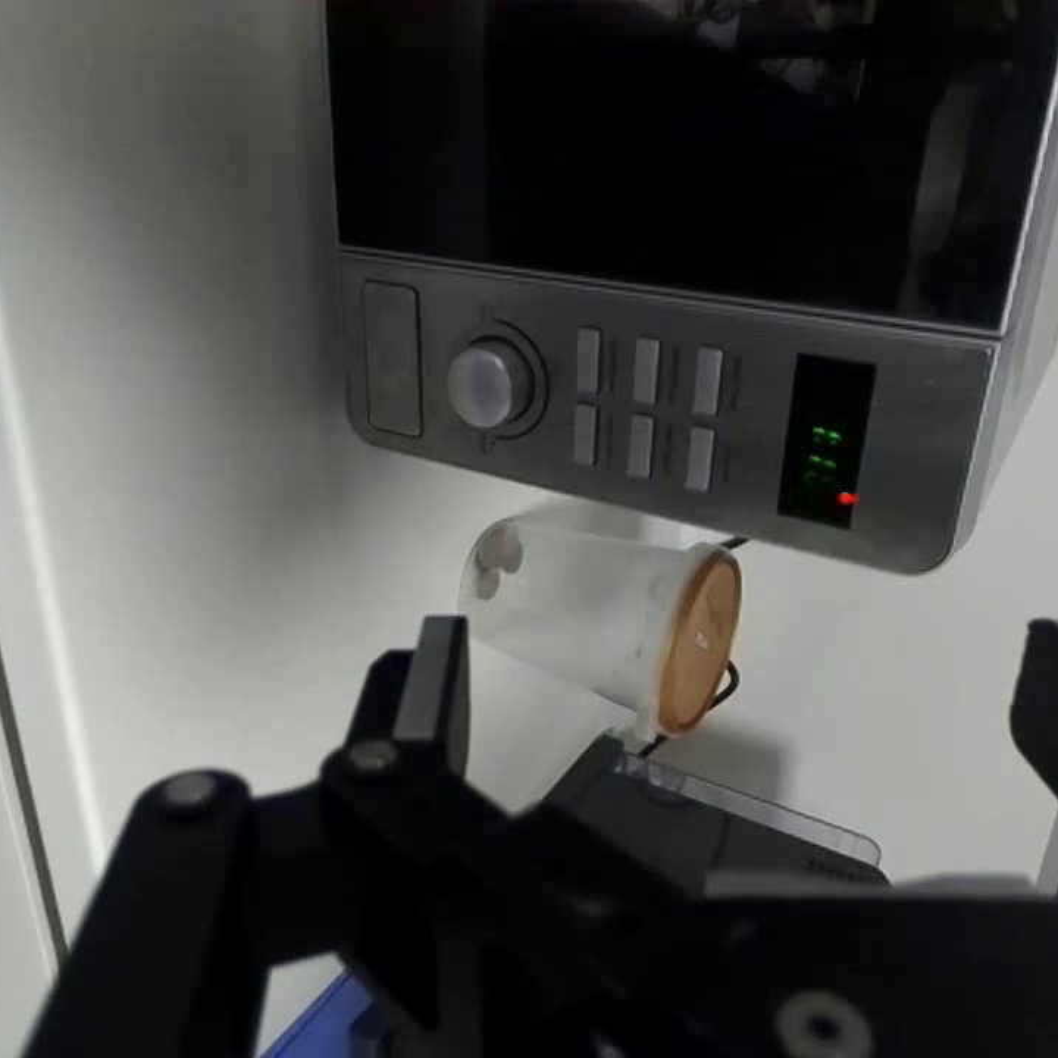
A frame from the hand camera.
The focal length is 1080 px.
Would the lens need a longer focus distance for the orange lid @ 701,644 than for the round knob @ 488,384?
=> yes
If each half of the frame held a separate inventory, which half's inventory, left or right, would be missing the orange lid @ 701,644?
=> left
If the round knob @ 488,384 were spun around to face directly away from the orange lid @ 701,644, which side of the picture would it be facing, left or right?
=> left
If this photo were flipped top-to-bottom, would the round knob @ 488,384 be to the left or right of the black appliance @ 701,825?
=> left
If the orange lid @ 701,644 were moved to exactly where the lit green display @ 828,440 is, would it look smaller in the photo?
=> no
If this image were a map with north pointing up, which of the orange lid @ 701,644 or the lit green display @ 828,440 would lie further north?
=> the lit green display
